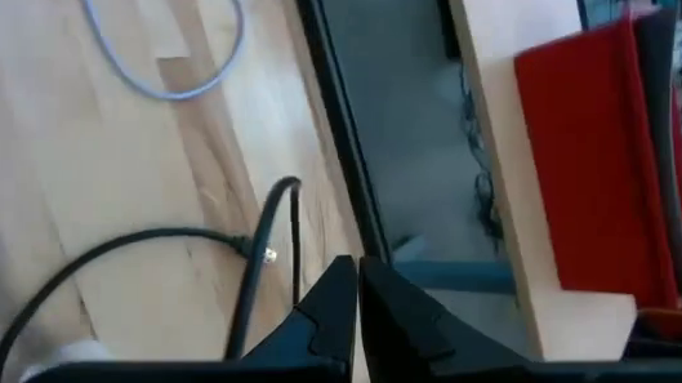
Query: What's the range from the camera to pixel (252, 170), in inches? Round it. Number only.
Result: 13
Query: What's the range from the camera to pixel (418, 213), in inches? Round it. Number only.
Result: 76
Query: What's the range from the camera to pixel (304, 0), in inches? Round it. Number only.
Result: 15
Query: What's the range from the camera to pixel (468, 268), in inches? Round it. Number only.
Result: 52
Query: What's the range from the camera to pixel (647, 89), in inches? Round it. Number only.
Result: 29
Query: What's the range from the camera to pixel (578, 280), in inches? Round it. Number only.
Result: 36
